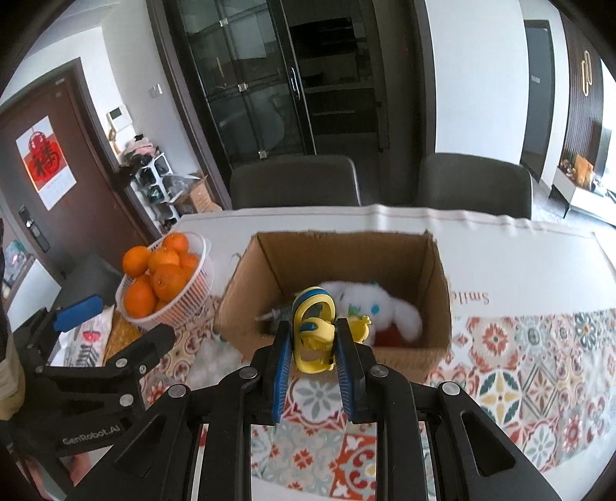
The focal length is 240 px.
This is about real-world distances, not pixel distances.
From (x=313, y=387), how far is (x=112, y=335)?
14.82 inches

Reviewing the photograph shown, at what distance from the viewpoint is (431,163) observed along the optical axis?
50.7cm

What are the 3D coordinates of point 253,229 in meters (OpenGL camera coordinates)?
(-0.149, 0.091, -0.588)

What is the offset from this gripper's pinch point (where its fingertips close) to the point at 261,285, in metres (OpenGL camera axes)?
(-0.073, 0.008, -0.205)

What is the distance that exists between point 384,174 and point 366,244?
145.8cm

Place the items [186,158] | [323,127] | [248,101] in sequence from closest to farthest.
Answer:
[248,101], [186,158], [323,127]

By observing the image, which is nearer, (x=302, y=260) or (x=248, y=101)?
(x=302, y=260)

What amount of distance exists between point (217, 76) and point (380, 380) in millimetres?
1710

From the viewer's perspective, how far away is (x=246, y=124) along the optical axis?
1328 mm

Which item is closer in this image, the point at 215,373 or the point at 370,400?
the point at 370,400

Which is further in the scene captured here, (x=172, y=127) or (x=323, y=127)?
(x=323, y=127)

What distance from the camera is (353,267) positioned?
32.3cm

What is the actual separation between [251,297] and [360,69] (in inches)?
130.16

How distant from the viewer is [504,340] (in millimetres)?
276

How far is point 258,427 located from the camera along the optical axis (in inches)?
10.81

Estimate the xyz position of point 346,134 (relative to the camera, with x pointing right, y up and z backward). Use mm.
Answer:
(468, 1772, -2842)

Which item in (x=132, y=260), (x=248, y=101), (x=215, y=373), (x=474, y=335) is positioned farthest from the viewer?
(x=248, y=101)

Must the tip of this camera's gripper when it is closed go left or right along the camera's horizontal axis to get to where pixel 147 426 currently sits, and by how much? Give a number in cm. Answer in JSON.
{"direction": "left", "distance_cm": 5.1}

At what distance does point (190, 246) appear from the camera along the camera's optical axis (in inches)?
20.52

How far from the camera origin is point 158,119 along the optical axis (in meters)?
1.225

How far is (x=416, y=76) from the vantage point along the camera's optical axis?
917 millimetres

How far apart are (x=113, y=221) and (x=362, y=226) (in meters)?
1.978

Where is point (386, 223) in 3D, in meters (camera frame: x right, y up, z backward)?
(0.169, 0.094, -0.512)

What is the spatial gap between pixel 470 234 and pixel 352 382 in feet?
1.673

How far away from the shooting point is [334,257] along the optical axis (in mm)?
315

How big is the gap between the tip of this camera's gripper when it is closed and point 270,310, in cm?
24.7

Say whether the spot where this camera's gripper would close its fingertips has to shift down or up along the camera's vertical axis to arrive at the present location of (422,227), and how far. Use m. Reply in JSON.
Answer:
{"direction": "up", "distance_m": 0.120}
